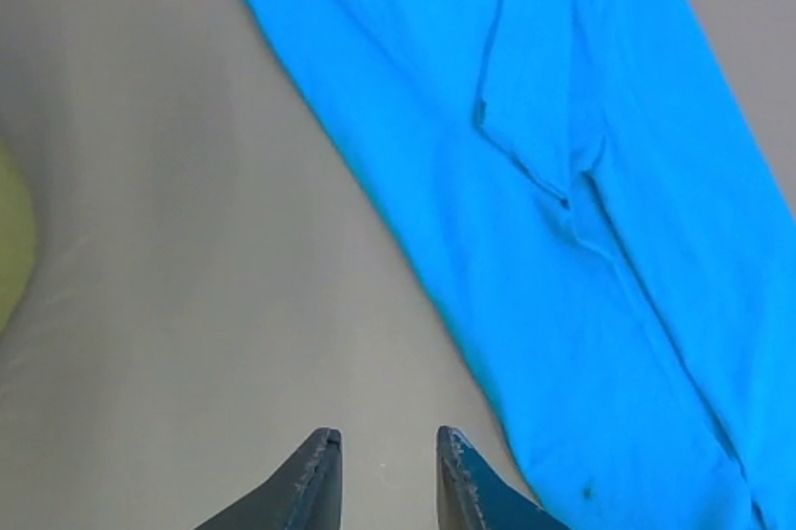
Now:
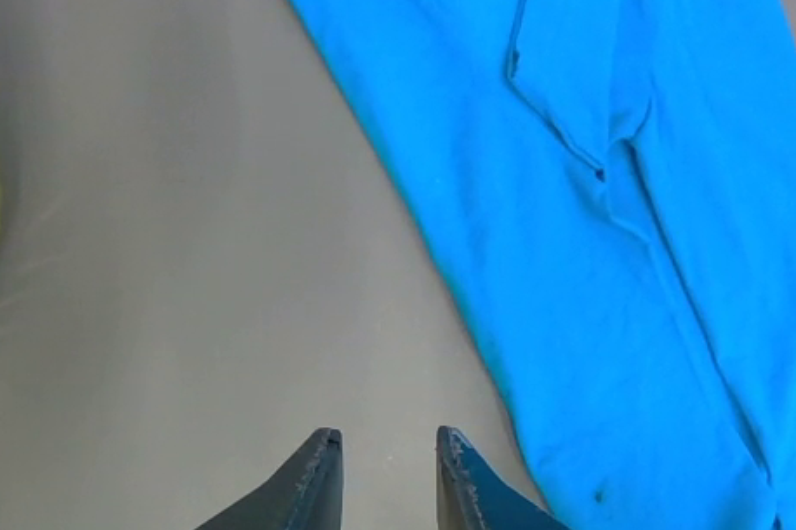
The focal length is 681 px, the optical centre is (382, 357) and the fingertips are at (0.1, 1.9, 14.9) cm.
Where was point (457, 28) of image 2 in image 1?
[430, 83]
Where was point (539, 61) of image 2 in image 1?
[504, 110]
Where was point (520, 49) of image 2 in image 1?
[486, 99]
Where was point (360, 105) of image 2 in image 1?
[348, 150]
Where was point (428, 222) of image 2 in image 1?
[415, 249]
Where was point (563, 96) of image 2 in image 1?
[527, 138]
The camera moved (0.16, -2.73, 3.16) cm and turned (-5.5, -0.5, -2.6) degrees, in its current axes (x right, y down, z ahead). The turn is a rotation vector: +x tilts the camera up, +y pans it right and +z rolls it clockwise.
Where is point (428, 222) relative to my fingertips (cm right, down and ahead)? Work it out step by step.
In image 1: (415, 249)
Lens distortion: small
Without the rotation = (415, 249) rotated by (5.5, 0.5, 2.6) degrees = (428, 182)
Shift in y = 182 - 222 = -40 px
Pixels from centre = 182 - 357 = -175 px
Depth = (focal length * move down - pixels from centre * move ahead) / shift = (681 * (-2.73) - (-175) * 3.16) / (-40) = (-1859.13 - (-553)) / (-40) = -1306.13 / (-40) = 32.7 cm
Right of the camera = (x - centre x) * depth / focal length = (428 - 382) * 32.7 / 681 = 2.2 cm
Down from the camera = (y - centre y) * depth / focal length = (222 - 357) * 32.7 / 681 = -6.5 cm
From the fingertips = (right, down, depth) - fingertips = (2.2, -6.5, 32.7) - (0.1, 1.9, 14.9) = (2.1, -8.4, 17.8) cm
Is that point where the fingertips would close? no
